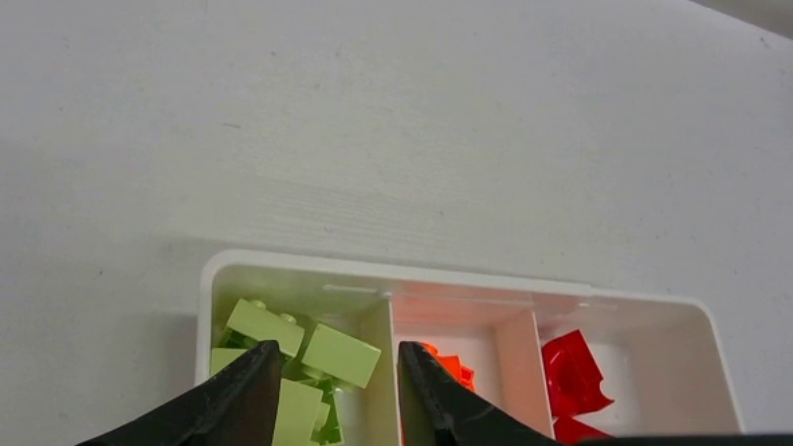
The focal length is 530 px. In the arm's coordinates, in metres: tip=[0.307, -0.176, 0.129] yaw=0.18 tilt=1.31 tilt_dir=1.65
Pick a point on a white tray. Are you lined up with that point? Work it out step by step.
White tray: at (654, 344)
Where the gripper would land if it went straight down: (293, 398)
Error right in the picture ≈ 0.243 m
Error up in the picture ≈ 0.060 m
Picture right, in the arm's axes = (cos(yaw), sin(yaw)) = (cos(0.18), sin(0.18)) = (0.984, 0.179)
Picture up, in the arm's axes = (-sin(yaw), cos(yaw)) = (-0.179, 0.984)
Move = error right * picture right + error up * picture up = 0.243 * (0.984, 0.179) + 0.060 * (-0.179, 0.984) = (0.228, 0.103) m
Goal = tip + move = (0.307, -0.176) + (0.228, 0.103) = (0.535, -0.073) m
Distance to move = sqrt(0.228^2 + 0.103^2) = 0.250 m
Lined up (within 0.02 m)? 0.250 >= 0.02, so no
